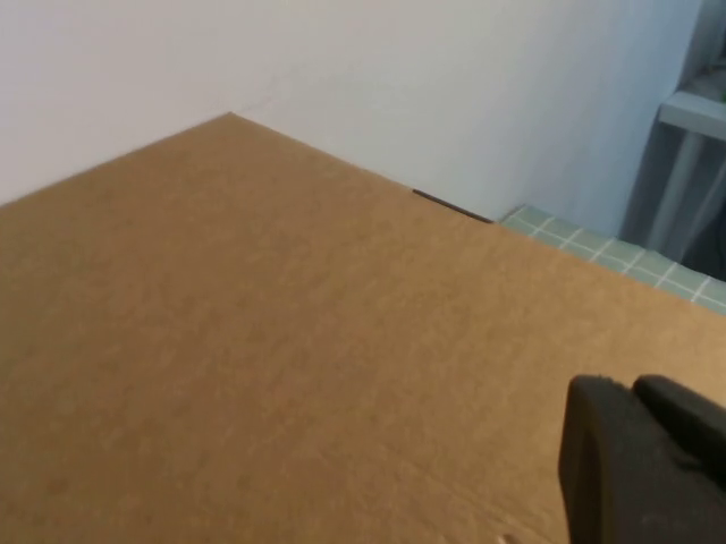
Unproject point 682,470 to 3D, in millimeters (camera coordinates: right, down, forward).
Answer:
(38, 23, 84)

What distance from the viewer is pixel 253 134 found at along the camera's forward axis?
1.490 feet

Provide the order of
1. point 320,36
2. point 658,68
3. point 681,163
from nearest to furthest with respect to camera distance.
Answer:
point 320,36, point 658,68, point 681,163

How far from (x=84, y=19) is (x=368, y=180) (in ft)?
0.574

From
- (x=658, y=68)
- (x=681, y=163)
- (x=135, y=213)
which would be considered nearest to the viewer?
(x=135, y=213)

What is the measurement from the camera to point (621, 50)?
3.408ft

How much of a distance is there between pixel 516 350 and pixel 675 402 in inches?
8.32

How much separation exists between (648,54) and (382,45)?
75.2 cm

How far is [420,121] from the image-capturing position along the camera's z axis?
0.677 meters

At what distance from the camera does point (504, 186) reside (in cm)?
90.9

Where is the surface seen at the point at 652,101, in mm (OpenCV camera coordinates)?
(537, -330, 1298)

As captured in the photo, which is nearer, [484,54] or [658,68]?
[484,54]

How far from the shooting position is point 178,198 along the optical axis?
0.391m

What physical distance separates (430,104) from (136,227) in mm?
389

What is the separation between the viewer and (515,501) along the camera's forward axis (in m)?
0.251

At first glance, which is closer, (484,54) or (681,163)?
(484,54)

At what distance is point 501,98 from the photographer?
795 mm

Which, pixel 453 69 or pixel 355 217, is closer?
pixel 355 217

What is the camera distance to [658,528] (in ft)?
0.229

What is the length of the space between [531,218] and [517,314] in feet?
2.178

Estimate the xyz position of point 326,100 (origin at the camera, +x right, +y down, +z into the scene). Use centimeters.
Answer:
(-3.1, -14.2, 55.1)

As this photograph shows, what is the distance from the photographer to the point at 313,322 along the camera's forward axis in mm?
317

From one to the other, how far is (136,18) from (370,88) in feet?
0.793
